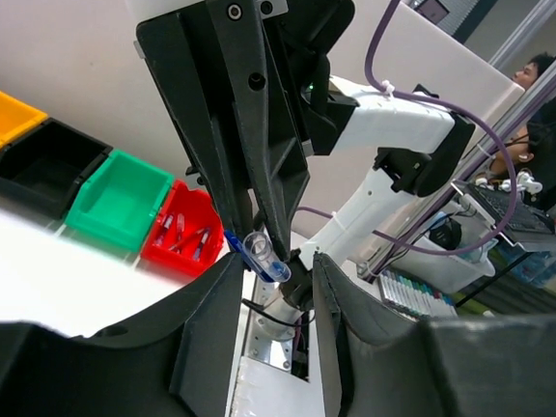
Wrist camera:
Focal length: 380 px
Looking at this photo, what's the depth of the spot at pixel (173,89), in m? 0.179 m
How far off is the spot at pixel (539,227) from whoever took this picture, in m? 0.836 m
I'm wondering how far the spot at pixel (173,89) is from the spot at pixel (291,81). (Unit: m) 0.069 m
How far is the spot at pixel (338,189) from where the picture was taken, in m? 0.916 m
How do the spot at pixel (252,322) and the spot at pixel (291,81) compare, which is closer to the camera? The spot at pixel (291,81)
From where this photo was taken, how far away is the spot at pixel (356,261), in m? 1.004 m
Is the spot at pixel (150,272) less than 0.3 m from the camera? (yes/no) No
